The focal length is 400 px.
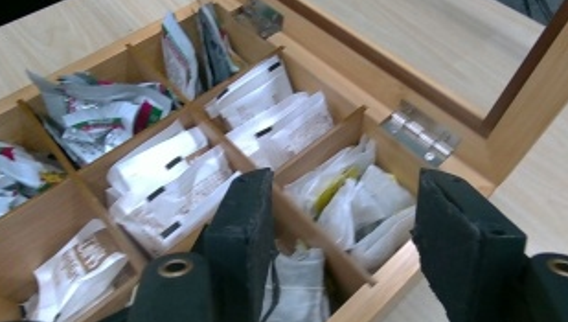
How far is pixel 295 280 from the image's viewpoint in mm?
182

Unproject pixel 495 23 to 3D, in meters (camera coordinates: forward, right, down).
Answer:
(0.374, 0.203, -0.133)

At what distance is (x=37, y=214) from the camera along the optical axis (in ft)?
0.671

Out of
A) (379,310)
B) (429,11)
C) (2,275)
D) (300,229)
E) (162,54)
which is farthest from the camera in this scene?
(429,11)

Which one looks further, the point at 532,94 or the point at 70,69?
the point at 70,69

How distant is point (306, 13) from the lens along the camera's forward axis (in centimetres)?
24.8

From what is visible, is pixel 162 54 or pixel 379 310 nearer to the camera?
pixel 379 310

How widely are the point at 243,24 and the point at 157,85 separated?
0.249 feet

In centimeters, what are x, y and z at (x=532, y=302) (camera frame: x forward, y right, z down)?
(5.9, 3.8, 2.2)

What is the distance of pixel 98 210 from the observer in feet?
0.649

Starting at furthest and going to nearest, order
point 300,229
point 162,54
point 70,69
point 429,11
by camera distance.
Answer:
1. point 429,11
2. point 162,54
3. point 70,69
4. point 300,229

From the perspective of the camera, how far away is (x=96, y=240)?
21.5 cm

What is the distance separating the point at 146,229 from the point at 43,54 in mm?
269

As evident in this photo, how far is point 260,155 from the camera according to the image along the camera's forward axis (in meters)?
0.224

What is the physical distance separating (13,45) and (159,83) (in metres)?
0.241

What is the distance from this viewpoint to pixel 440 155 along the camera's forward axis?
0.203 m

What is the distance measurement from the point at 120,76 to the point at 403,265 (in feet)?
0.695

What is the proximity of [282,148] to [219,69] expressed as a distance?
62mm

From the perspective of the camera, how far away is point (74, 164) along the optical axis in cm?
22.0

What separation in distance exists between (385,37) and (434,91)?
0.599 ft

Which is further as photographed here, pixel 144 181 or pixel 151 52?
pixel 151 52

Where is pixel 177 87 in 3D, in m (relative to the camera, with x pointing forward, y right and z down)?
(0.254, -0.066, -0.045)

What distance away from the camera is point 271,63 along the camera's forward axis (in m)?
0.248
